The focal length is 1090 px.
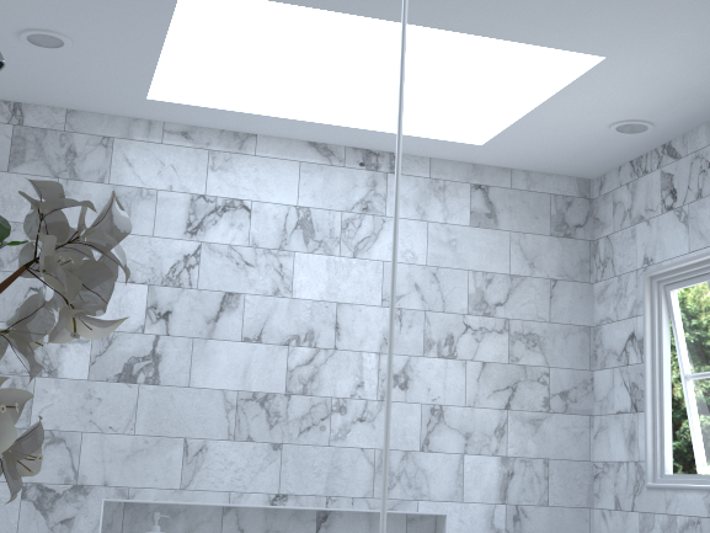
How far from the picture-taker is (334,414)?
567 centimetres

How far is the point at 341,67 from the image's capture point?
6542 mm

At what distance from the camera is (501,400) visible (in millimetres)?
5777

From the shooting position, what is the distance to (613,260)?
616 cm

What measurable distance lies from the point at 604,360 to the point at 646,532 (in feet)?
3.44

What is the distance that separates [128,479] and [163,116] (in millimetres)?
2181

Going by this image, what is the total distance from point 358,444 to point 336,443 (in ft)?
0.37

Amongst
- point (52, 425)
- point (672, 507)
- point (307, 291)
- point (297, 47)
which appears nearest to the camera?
point (672, 507)

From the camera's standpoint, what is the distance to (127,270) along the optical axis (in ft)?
2.50

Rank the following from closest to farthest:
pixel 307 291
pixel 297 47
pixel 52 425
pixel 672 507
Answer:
pixel 672 507 → pixel 52 425 → pixel 307 291 → pixel 297 47

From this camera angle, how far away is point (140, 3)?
5915 mm

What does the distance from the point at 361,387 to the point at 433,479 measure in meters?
0.62

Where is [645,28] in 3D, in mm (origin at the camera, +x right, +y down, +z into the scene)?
(1543, -1262, 5738)

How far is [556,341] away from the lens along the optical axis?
600 centimetres

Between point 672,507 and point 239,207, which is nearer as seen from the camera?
point 672,507

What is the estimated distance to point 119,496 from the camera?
17.7 ft

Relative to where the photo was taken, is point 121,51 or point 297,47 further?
point 297,47

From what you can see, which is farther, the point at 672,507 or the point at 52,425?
the point at 52,425

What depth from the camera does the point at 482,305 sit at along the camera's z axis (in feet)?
19.9

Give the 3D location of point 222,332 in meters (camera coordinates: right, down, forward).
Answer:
(-0.71, 0.35, 5.88)

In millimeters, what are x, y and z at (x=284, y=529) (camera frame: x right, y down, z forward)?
(-343, 1286, 5405)

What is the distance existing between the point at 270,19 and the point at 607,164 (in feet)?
7.28

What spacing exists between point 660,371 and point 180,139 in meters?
3.01
